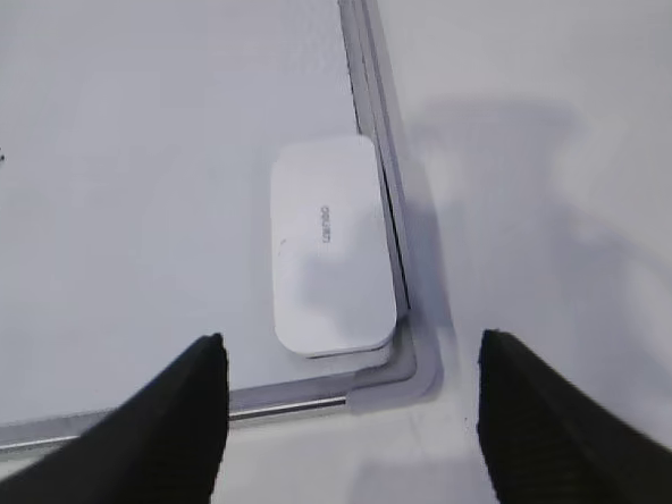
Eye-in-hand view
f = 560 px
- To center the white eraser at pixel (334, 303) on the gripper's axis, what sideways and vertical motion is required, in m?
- 0.005 meters left; 0.057 meters down
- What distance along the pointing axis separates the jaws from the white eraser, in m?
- 0.128 meters
